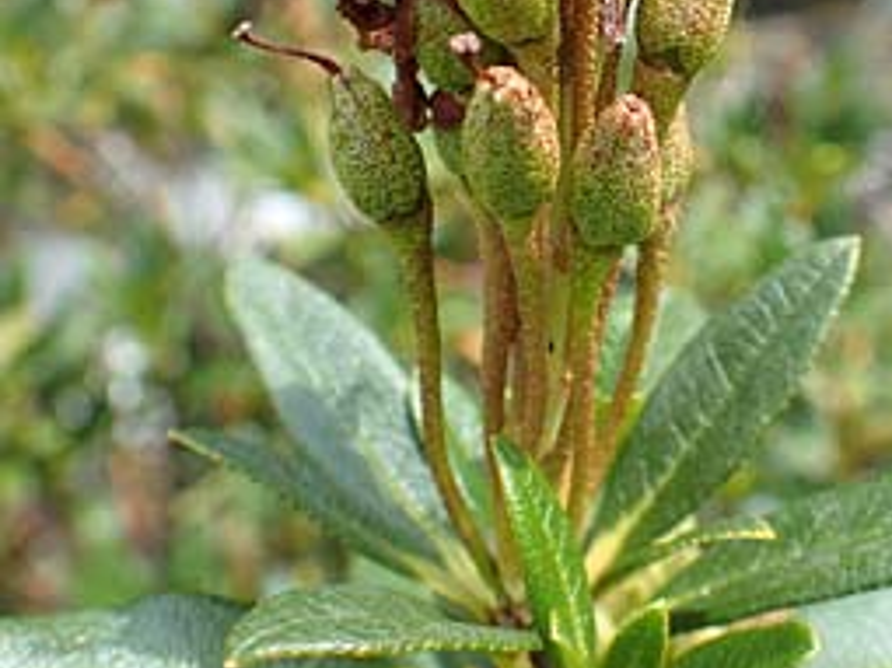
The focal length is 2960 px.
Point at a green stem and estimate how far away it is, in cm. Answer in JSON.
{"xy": [432, 379], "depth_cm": 11.3}
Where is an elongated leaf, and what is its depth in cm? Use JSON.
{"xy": [722, 396], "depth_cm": 12.1}
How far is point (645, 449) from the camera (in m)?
0.121
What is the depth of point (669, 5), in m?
0.107
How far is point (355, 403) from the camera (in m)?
0.129
